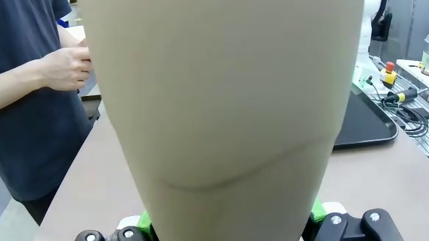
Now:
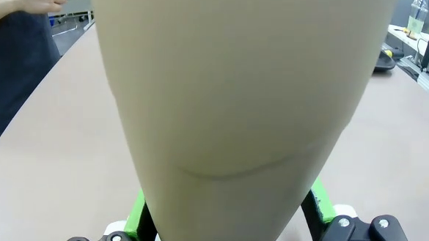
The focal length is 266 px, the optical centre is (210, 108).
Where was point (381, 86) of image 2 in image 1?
[381, 162]
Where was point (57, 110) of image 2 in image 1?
[91, 202]
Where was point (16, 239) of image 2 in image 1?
out of view
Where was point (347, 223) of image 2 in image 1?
on the gripper
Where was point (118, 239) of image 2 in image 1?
on the gripper
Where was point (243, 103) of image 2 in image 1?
out of view
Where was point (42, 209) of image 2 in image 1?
out of view
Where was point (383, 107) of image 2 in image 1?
[378, 188]
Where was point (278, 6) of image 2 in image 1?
out of view
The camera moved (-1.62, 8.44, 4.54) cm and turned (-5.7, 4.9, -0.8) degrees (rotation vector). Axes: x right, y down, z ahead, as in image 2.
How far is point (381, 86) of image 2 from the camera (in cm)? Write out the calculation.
Match in image 1: (381, 162)
Lens distortion: too large to triangulate
Estimated depth ≈ 33.5 cm
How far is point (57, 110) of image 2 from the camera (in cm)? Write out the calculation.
Match in image 1: (91, 202)
Lens distortion: too large to triangulate
Estimated depth ≈ 24.9 cm
